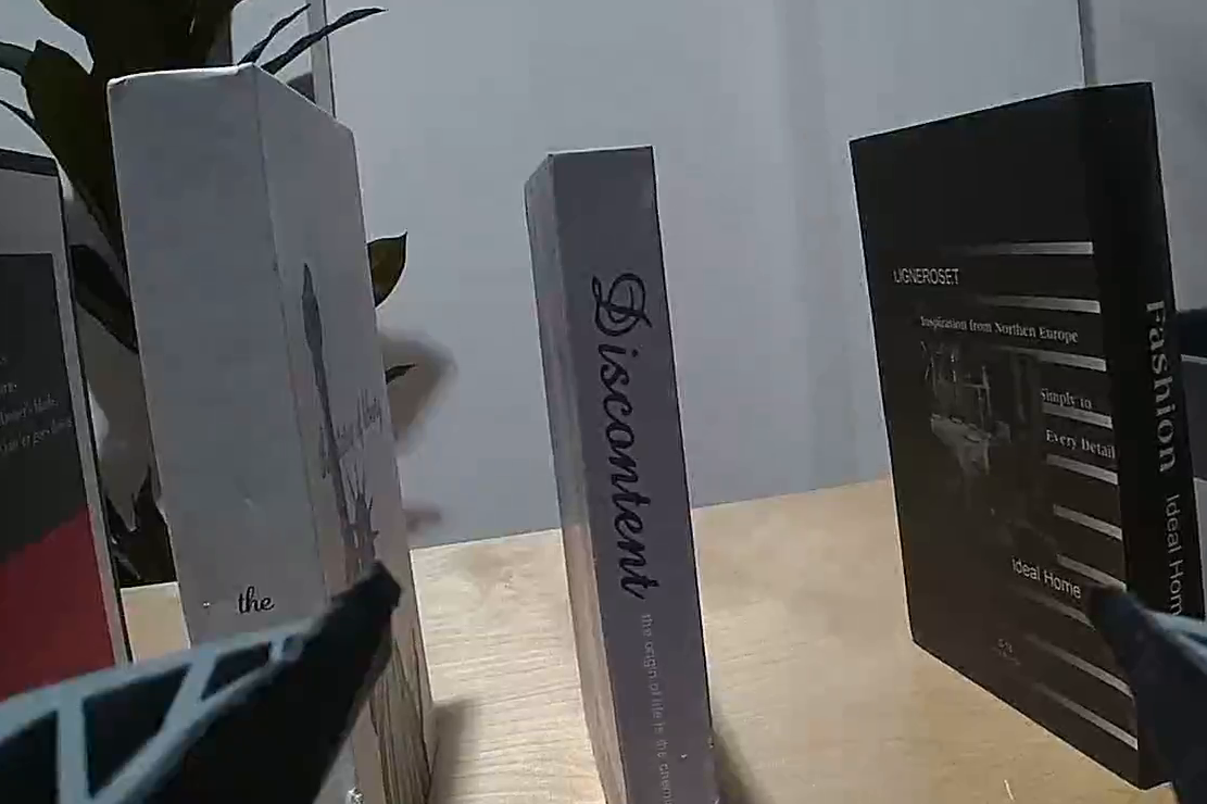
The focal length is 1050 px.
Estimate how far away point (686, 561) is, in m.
0.32
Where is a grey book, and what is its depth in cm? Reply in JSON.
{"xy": [591, 198], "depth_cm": 29.9}
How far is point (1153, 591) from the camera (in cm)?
36.0
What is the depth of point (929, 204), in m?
0.44
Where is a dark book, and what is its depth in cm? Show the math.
Position in the image: (1016, 221)
Endpoints: (999, 108), (1068, 741)
Size in the image = √((1068 − 999)² + (741 − 108)²) = 637 px
Real size ≈ 24.6 cm
Depth = focal length × real size ÷ size in the image = 1050 × 24.6 ÷ 637 = 40.5 cm
